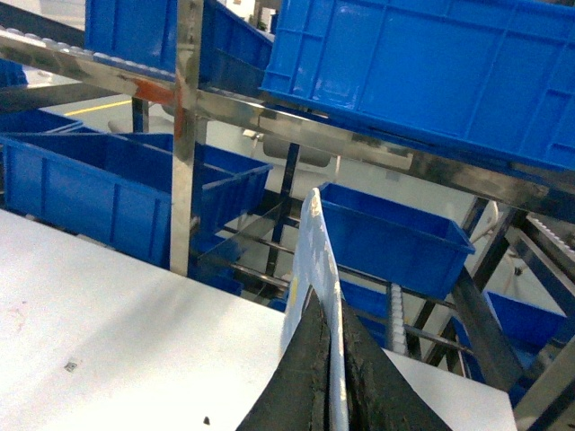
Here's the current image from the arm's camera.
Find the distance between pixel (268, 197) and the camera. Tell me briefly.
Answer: Approximately 1326 millimeters.
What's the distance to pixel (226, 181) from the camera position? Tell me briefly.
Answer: The camera is 923 millimeters from pixel (226, 181).
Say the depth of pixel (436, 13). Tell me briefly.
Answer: It's about 415 millimeters away.
